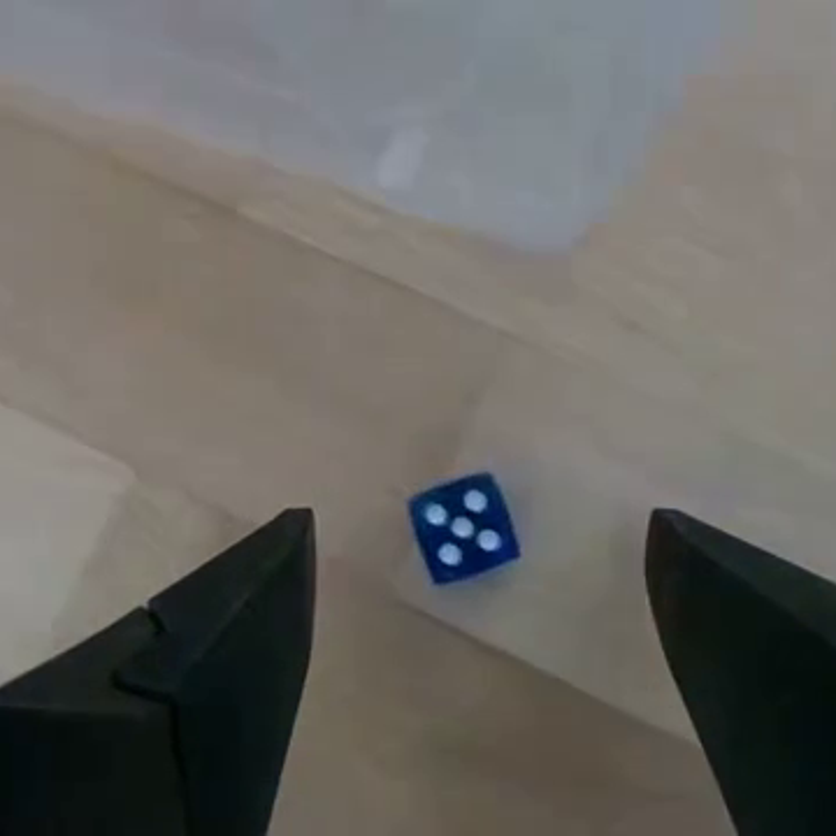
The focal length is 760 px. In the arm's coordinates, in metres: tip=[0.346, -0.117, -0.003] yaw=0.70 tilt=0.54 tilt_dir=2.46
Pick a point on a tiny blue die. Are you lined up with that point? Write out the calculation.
Tiny blue die: at (465, 532)
Where the gripper would land: (491, 543)
Offset right in the picture ≈ -0.004 m
Offset up in the picture ≈ 0.001 m
Picture right, in the arm's axes = (cos(yaw), sin(yaw)) = (cos(0.70), sin(0.70)) = (0.765, 0.644)
Picture up, in the arm's axes = (-sin(yaw), cos(yaw)) = (-0.644, 0.765)
Move = offset right × picture right + offset up × picture up = -0.004 × (0.765, 0.644) + 0.001 × (-0.644, 0.765) = (-0.004, -0.002) m
New position = tip + move = (0.346, -0.117) + (-0.004, -0.002) = (0.342, -0.119) m
Length of the move = √((-0.004)² + (-0.002)²) = 0.004 m
Lined up (within 0.02 m)? 0.004 < 0.02, so yes
